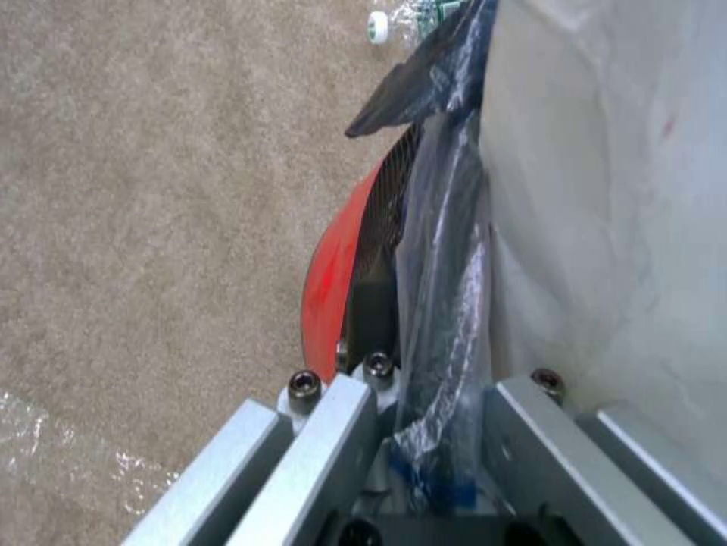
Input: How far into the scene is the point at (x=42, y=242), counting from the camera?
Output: 37.3 cm.
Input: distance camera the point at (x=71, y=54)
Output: 44.4 cm.
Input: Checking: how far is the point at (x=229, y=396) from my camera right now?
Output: 38.0 cm.
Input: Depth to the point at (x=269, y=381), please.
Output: 39.5 cm.
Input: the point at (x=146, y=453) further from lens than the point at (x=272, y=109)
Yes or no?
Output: No.
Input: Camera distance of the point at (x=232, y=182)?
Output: 44.8 cm.
